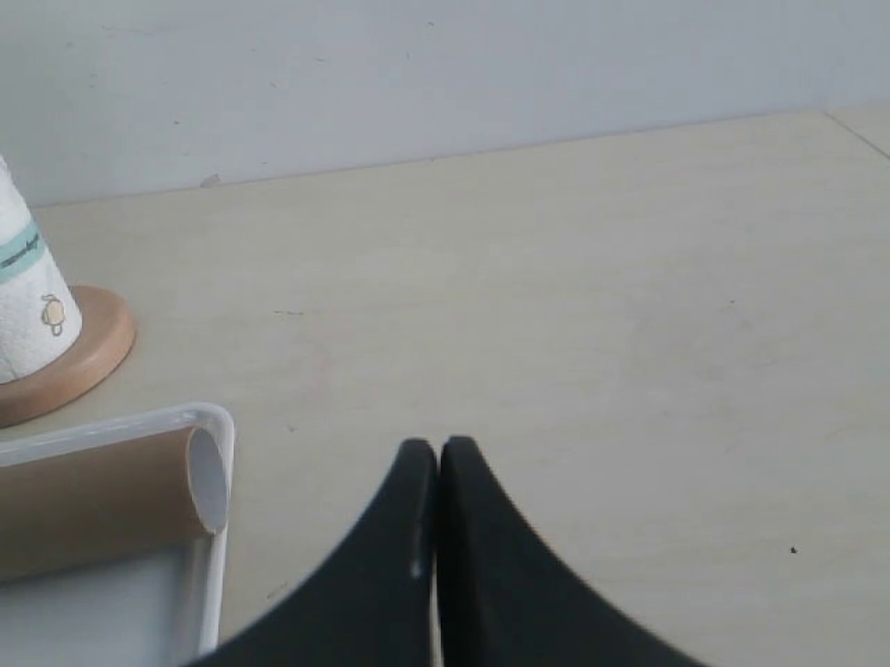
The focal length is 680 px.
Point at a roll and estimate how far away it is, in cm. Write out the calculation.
Pixel: (146, 493)
Edge pixels: (96, 448), (119, 556)
Size in the image = √((119 − 96)² + (556 − 448)²) = 110 px
Real size ≈ 4.8 cm
Depth = focal length × real size / size in the image = 680 × 4.8 / 110 = 29.7 cm
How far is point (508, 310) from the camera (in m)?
0.455
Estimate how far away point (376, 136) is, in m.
0.666
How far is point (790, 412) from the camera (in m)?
0.353
